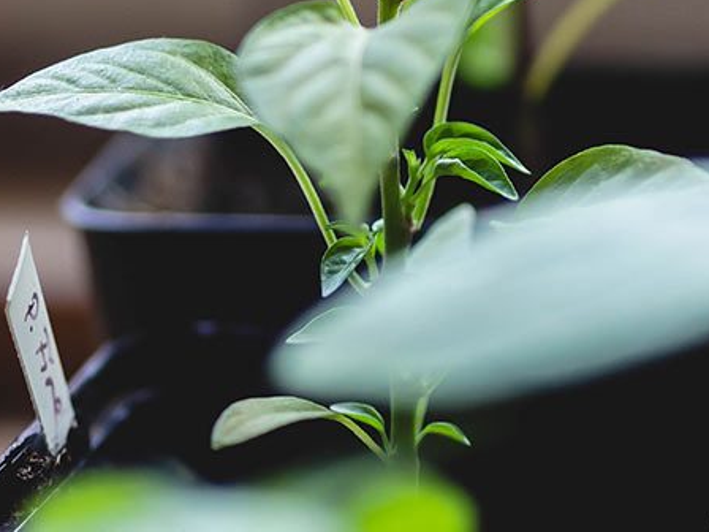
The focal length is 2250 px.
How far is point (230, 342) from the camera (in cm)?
46.7
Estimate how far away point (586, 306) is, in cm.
27.4
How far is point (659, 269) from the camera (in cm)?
27.5
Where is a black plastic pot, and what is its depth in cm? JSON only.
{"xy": [519, 452], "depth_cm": 46.3}
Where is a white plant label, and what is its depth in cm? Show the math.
Location: (38, 352)
Opposite edges: (22, 236), (59, 453)
Span in the image = sqrt((59 - 22)**2 + (453 - 236)**2) = 220 px
Real span ~ 3.9 cm
Distance = focal length * real span / span in the image = 2250 * 3.9 / 220 = 39.9 cm
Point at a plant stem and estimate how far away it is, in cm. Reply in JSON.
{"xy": [390, 170], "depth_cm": 37.4}
